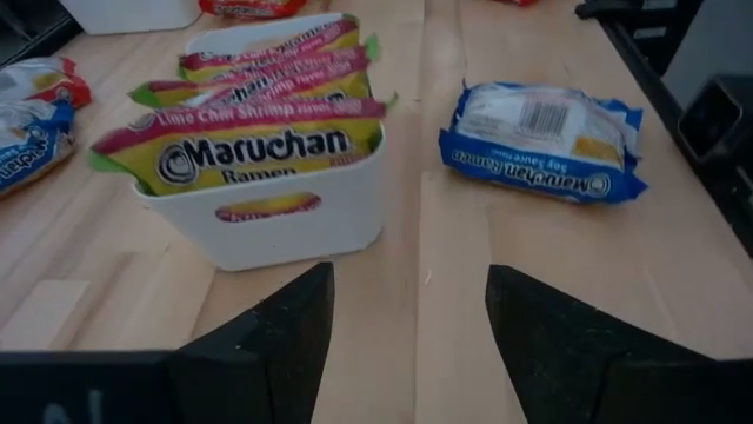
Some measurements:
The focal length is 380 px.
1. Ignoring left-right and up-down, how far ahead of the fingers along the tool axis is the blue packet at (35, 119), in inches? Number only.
10.3
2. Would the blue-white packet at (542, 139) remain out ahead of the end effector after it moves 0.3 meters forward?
no
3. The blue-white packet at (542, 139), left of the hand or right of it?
right
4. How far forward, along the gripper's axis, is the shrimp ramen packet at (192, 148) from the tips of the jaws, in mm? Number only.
84
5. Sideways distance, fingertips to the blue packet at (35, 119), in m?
left: 0.331
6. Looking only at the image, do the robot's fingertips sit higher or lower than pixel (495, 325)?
higher
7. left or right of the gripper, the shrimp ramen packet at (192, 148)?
left
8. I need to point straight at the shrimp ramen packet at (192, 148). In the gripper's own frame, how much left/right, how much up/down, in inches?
left: 3.9 / up: 0.9
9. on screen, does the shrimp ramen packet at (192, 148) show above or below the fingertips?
above
